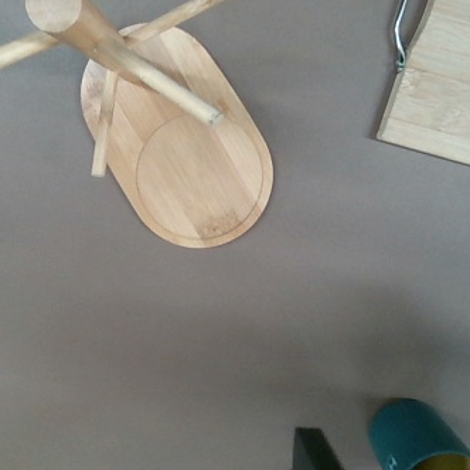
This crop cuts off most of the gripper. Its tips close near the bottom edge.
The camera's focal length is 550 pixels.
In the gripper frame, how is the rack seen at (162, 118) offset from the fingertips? 0.6cm to the right; 15.4cm up; 35.9cm forward
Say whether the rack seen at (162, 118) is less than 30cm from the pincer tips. no
